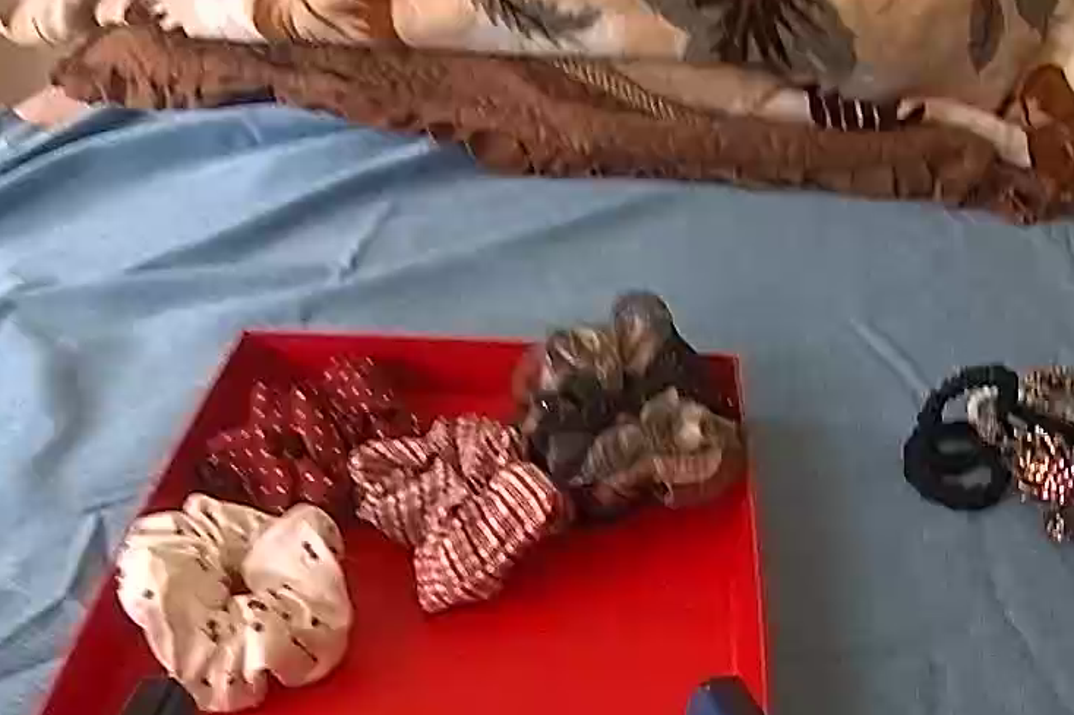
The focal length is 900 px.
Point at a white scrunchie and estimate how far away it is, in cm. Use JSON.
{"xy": [237, 597], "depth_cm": 32.0}
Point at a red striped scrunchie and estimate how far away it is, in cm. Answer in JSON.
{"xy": [461, 516], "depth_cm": 33.4}
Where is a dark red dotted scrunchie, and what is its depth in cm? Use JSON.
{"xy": [308, 429], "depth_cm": 36.5}
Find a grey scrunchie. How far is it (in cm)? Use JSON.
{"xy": [629, 414], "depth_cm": 34.8}
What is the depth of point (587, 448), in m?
0.335
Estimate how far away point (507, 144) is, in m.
0.615
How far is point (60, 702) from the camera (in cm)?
28.2
